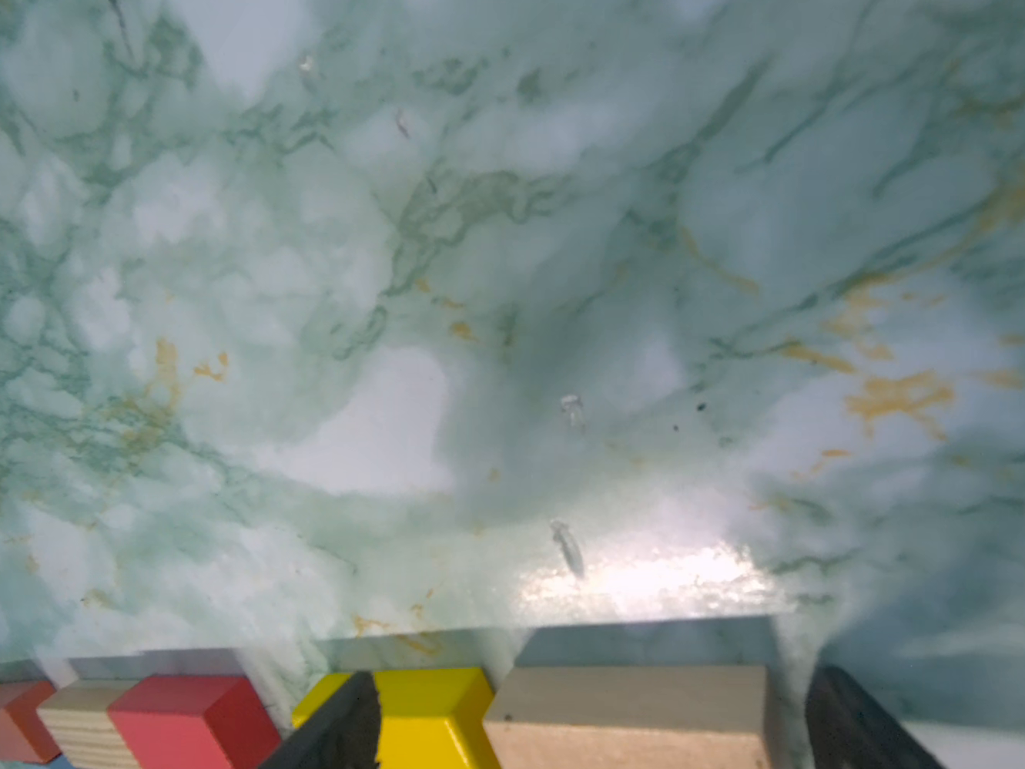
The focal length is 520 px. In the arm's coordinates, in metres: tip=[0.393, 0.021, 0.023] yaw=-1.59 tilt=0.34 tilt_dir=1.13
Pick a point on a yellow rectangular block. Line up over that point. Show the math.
Yellow rectangular block: pixel (432, 746)
Going straight down, the gripper lands at: (609, 640)
Offset right in the picture ≈ -0.037 m
Offset up in the picture ≈ -0.027 m
Picture right, in the arm's axes = (cos(yaw), sin(yaw)) = (cos(-1.59), sin(-1.59)) = (-0.019, -1.000)
Picture up, in the arm's axes = (-sin(yaw), cos(yaw)) = (1.000, -0.019)
Move = offset right × picture right + offset up × picture up = -0.037 × (-0.019, -1.000) + (-0.027) × (1.000, -0.019) = (-0.026, 0.038) m
New position = tip + move = (0.393, 0.021) + (-0.026, 0.038) = (0.367, 0.059) m
Length of the move = √((-0.026)² + 0.038²) = 0.046 m
Already lined up (within 0.02 m)? 0.046 ≥ 0.02, so no
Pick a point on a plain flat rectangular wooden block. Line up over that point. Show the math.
Plain flat rectangular wooden block: pixel (639, 754)
Going straight down, the gripper lands at: (609, 640)
Offset right in the picture ≈ 0.010 m
Offset up in the picture ≈ -0.009 m
Picture right, in the arm's axes = (cos(yaw), sin(yaw)) = (cos(-1.59), sin(-1.59)) = (-0.019, -1.000)
Picture up, in the arm's axes = (-sin(yaw), cos(yaw)) = (1.000, -0.019)
Move = offset right × picture right + offset up × picture up = 0.010 × (-0.019, -1.000) + (-0.009) × (1.000, -0.019) = (-0.009, -0.010) m
New position = tip + move = (0.393, 0.021) + (-0.009, -0.010) = (0.384, 0.011) m
Length of the move = √((-0.009)² + (-0.010)²) = 0.013 m
Already lined up (within 0.02 m)? 0.013 < 0.02, so yes
